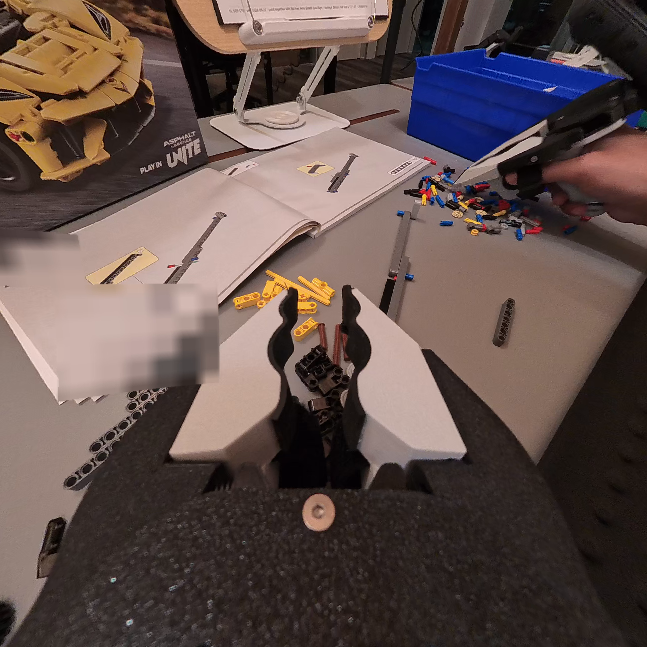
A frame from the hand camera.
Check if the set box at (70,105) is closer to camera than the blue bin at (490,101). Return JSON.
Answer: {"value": true}
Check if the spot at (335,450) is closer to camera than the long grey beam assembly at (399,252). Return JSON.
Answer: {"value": true}
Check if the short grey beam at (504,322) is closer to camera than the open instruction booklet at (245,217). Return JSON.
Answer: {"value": true}
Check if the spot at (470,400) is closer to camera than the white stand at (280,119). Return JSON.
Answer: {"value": true}
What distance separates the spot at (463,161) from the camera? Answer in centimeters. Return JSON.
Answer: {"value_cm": 45}
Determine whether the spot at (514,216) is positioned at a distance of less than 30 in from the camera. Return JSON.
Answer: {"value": true}
